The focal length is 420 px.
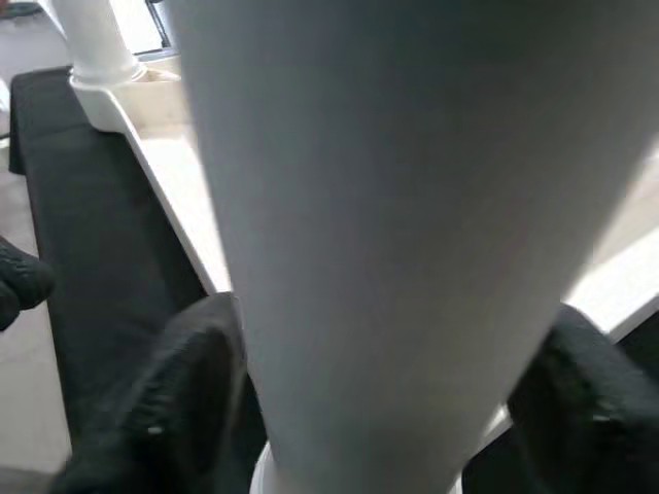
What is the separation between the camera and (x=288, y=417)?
0.072 m

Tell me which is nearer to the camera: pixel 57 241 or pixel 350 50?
pixel 350 50

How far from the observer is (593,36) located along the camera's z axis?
0.037 metres

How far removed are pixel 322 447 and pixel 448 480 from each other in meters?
0.025

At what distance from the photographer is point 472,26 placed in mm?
37

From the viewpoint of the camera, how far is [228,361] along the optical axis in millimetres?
76

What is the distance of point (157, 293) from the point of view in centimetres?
24.3

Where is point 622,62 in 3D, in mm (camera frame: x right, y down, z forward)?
(27, -17, 39)

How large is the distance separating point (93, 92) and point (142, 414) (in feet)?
1.360

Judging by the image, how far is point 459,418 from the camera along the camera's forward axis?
64 mm

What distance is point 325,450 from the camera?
0.226 ft

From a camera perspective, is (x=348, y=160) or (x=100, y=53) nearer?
(x=348, y=160)

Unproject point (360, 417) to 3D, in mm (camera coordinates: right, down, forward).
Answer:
(5, 26, 61)

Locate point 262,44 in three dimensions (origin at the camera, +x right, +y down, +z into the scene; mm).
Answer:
(-7, -20, 42)

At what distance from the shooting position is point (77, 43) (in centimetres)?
36.9

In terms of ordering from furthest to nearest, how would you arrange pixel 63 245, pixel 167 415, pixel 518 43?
pixel 63 245, pixel 167 415, pixel 518 43

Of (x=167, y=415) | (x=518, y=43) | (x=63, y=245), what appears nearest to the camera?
(x=518, y=43)

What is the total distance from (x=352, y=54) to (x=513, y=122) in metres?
0.018

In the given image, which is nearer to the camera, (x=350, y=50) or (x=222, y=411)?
(x=350, y=50)

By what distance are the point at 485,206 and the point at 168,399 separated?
51 millimetres

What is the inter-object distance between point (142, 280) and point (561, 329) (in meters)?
0.237

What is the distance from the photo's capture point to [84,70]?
0.382 metres
